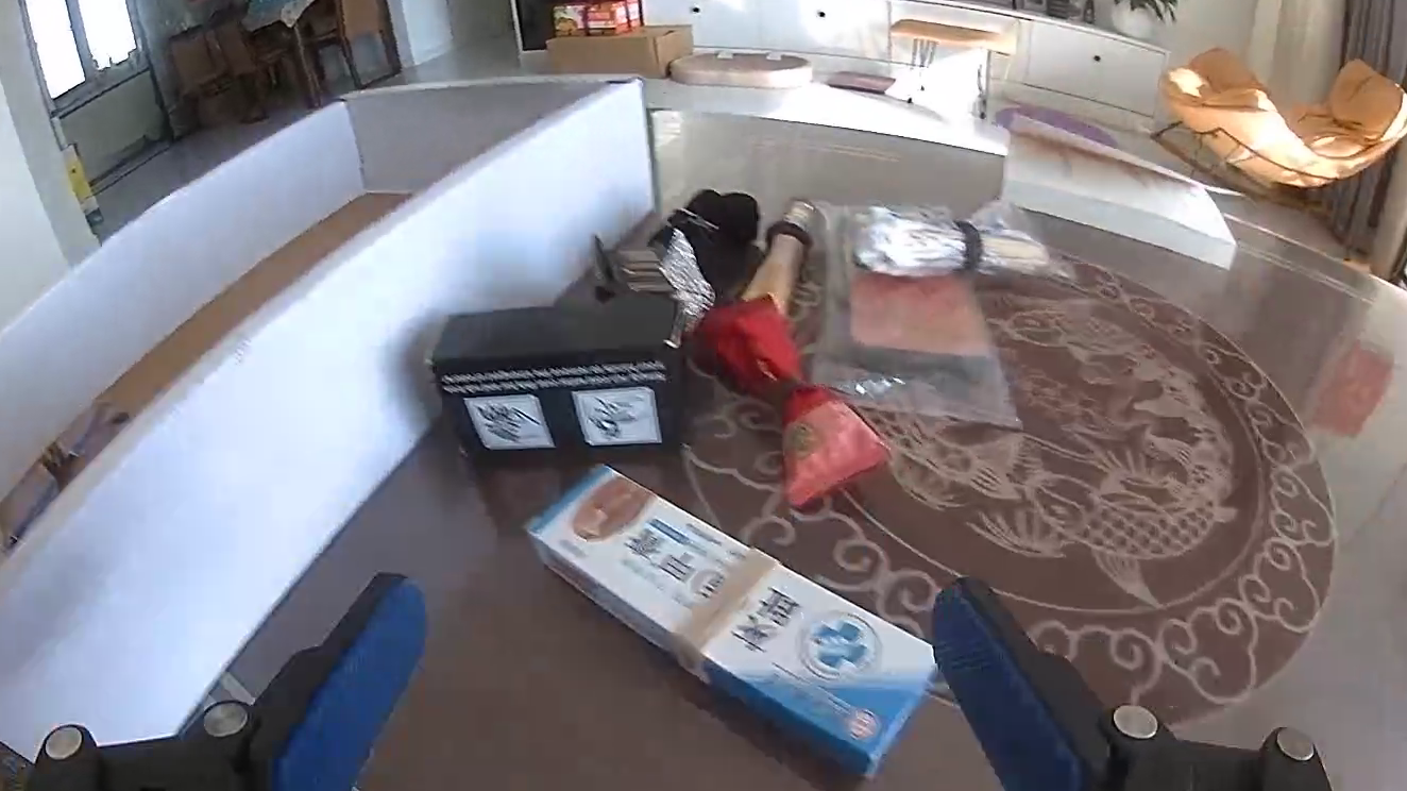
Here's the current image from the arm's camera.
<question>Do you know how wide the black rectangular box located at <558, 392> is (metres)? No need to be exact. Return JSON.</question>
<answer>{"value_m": 0.06}</answer>
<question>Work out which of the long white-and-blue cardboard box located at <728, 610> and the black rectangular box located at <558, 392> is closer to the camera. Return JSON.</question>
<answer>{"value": "long white-and-blue cardboard box"}</answer>
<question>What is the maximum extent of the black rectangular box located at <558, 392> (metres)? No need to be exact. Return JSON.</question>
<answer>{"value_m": 0.10}</answer>
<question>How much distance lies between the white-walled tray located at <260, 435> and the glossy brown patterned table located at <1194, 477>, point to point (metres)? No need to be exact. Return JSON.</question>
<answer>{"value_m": 0.39}</answer>
